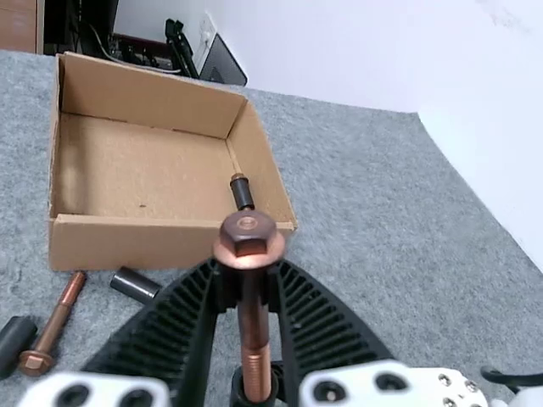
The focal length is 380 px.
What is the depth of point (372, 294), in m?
0.401
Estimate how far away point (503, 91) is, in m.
0.602
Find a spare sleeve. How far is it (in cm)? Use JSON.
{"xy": [136, 284], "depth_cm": 30.1}
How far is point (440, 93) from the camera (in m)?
0.679
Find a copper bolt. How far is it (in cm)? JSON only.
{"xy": [251, 338], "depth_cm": 13.1}
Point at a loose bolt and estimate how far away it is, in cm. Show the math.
Pixel: (52, 326)
Endpoints: (28, 374), (80, 292)
Size in pixels = sqrt((80 - 28)^2 + (374 - 292)^2) = 97 px
Actual size ≈ 6.4 cm
Depth = focal length * actual size / size in pixels = 380 * 6.4 / 97 = 25.1 cm
